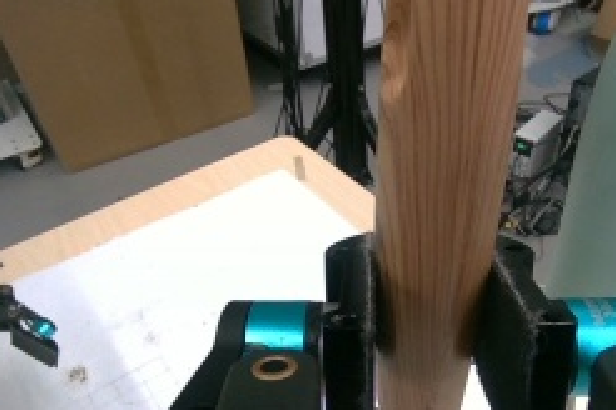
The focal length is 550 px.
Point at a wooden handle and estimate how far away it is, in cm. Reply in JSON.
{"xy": [459, 1], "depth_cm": 6.7}
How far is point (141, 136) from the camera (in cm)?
197.0
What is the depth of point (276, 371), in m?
0.070
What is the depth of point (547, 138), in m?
1.750
